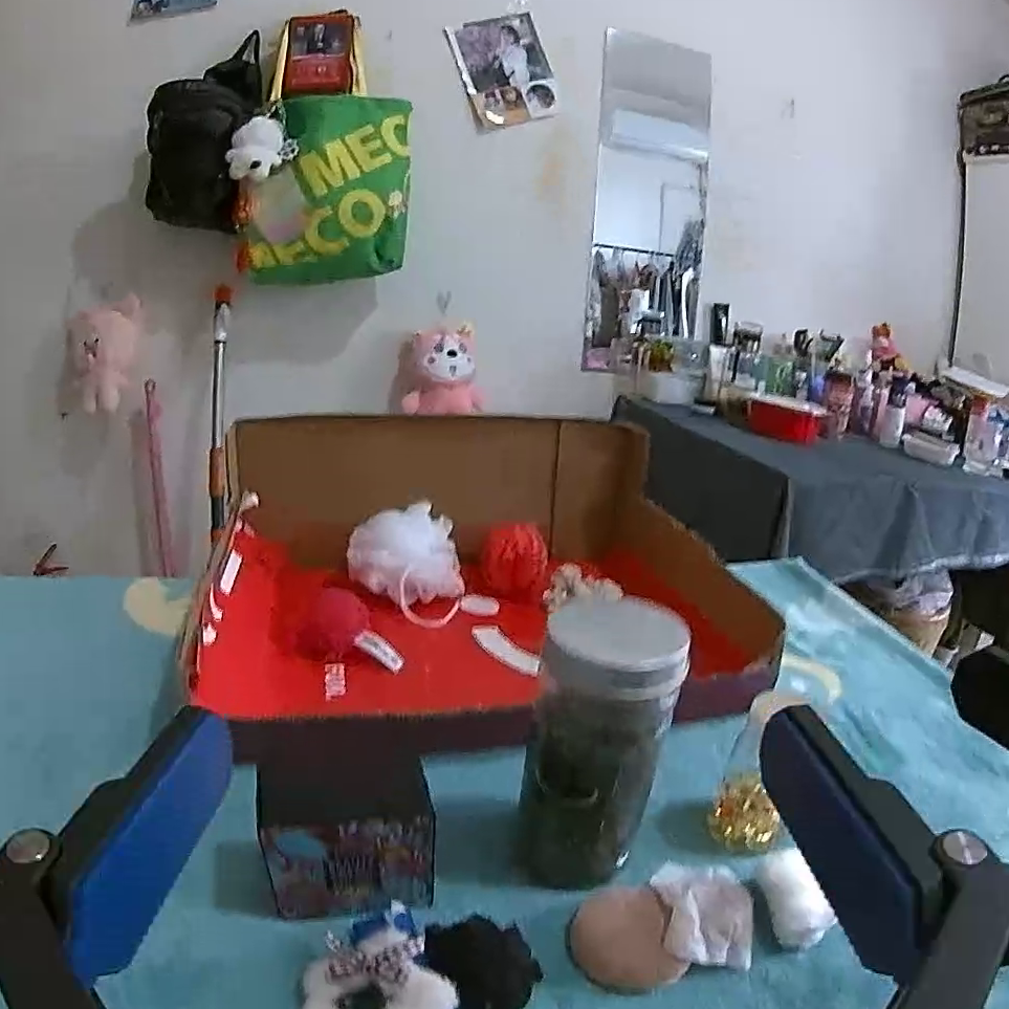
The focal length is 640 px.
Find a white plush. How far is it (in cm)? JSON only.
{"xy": [377, 1005], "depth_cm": 17.7}
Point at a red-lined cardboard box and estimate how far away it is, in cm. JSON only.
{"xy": [492, 670], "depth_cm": 42.2}
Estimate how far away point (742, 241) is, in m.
1.428
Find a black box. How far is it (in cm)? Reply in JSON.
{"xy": [346, 837], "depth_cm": 21.4}
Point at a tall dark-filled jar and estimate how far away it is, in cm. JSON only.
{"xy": [602, 743], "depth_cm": 22.8}
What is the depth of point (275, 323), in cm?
127.5
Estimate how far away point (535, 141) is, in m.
1.250
